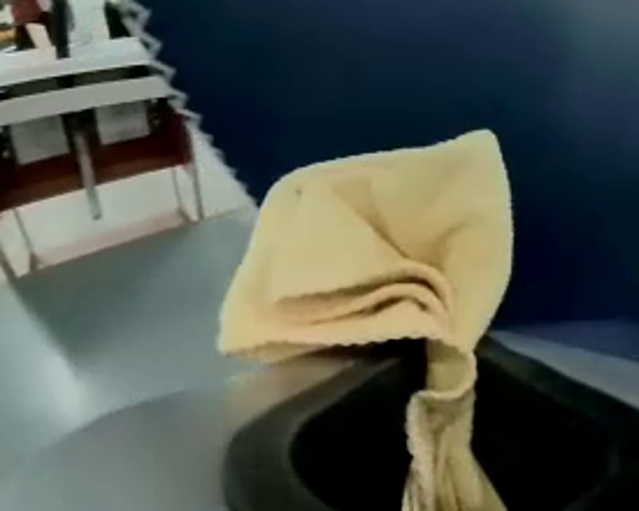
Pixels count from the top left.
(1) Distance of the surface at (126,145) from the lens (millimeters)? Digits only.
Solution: 1141
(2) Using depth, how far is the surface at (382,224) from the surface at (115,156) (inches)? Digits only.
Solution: 48.4
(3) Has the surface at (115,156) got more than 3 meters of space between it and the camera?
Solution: No.
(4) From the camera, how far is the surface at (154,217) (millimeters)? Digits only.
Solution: 1455
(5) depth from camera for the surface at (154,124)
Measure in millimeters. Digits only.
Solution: 1154
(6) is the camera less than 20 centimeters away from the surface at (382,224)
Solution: Yes.
